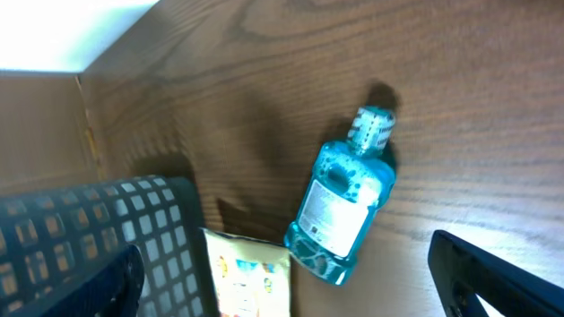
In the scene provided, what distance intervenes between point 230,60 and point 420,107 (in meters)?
0.228

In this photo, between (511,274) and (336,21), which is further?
(336,21)

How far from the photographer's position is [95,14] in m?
0.437

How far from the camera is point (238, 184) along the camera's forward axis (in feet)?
1.290

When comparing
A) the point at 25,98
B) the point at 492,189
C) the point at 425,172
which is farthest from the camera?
the point at 25,98

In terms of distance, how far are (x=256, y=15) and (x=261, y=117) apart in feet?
0.374

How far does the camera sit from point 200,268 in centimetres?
43.0

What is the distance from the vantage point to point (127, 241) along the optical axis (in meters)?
0.344

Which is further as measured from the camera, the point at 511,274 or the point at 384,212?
the point at 384,212

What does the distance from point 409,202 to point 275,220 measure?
0.163 meters

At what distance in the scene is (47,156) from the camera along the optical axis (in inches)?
24.49

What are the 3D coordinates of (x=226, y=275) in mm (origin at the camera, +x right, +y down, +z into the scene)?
(-71, 150, 372)

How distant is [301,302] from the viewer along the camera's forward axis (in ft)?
1.189

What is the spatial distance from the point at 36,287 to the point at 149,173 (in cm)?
28.6

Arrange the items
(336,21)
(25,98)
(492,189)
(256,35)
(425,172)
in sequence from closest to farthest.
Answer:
1. (492,189)
2. (425,172)
3. (336,21)
4. (256,35)
5. (25,98)

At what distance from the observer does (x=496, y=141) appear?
0.214 m

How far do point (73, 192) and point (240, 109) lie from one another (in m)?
0.216

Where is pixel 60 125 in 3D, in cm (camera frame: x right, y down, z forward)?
(-49.6, -7.3, 63.7)

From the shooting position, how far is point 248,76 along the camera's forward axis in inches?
13.65

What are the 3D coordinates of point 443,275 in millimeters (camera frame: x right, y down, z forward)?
(45, 33, 82)

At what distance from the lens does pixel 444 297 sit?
0.291 ft

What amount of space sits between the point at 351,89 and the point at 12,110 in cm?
68.9

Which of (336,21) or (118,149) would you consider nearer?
(336,21)
